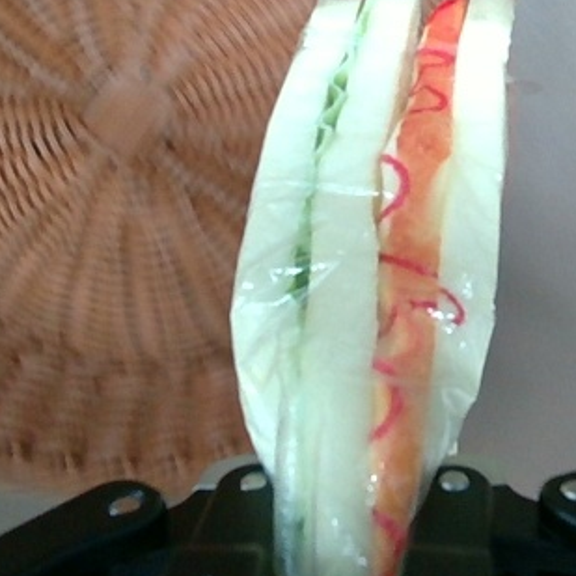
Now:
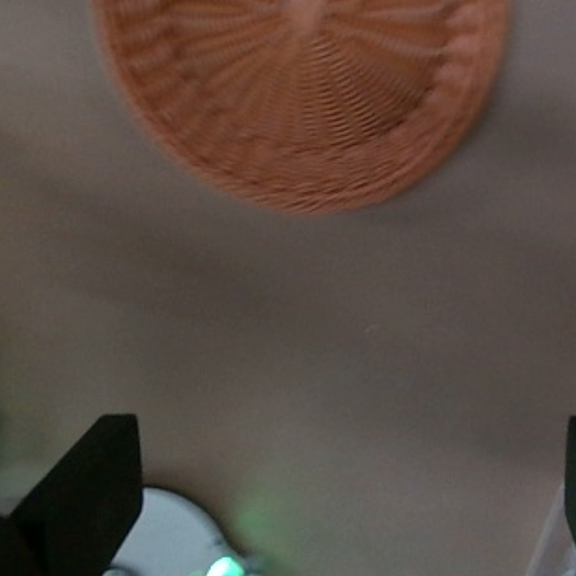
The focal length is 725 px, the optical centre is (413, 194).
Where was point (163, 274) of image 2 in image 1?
out of view
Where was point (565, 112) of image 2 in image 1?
[506, 428]
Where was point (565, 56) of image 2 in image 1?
[537, 342]
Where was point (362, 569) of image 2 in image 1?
out of view
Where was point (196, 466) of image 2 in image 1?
out of view
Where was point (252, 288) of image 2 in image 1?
out of view
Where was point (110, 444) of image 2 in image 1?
on the gripper
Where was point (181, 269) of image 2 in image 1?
out of view
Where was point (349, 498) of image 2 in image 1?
out of view
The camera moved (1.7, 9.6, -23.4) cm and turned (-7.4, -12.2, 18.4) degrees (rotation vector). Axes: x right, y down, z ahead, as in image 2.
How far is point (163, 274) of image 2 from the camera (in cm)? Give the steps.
Match in image 1: out of view, so can't triangulate
Depth ≈ 64.3 cm
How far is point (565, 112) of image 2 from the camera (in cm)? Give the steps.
Match in image 1: (506, 428)
Lens distortion: small
Corrected for the turn = (506, 428) rotated by (7.4, 12.2, -18.4) degrees = (720, 273)
Disparity in y = 273 - 112 = 161 px
Pixels from centre = 273 - 194 = 79 px
Depth = (focal length · move down - pixels from centre · move ahead) / disparity = (725 · 9.6 - 79 · (-23.4)) / 161 = (6960 - (-1848.6)) / 161 = 8808.6 / 161 = 54.7 cm
